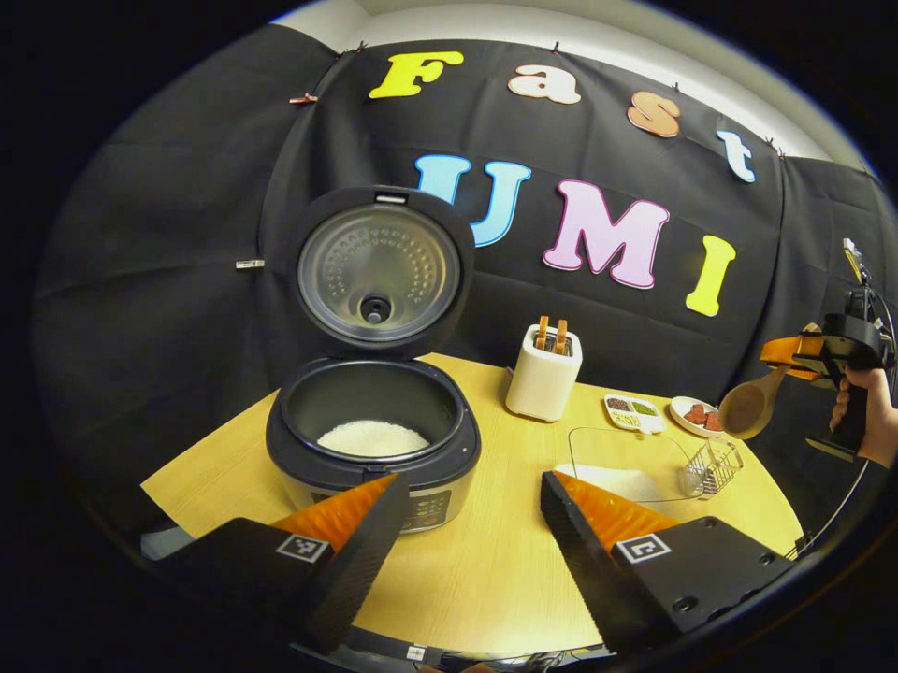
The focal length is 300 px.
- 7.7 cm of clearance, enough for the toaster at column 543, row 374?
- no
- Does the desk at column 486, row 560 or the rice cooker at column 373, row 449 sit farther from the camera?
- Probably the rice cooker.
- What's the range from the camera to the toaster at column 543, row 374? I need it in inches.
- It's about 22.1 in away.
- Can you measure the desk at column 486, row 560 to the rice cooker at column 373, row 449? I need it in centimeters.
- I'd say 22.4 cm.
